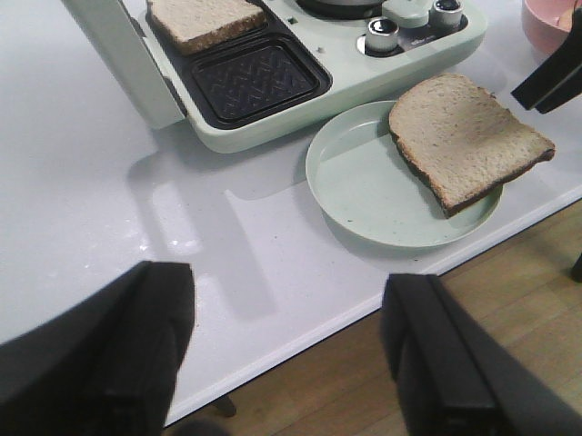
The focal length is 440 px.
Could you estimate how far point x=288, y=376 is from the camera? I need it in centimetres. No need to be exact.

109 cm

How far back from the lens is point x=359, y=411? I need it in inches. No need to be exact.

41 in

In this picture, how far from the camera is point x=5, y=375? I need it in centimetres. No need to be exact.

7 cm

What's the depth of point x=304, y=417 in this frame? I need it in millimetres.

1034 mm

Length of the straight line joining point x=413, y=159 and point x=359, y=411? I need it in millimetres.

801 mm

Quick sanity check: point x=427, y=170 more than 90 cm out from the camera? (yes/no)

No

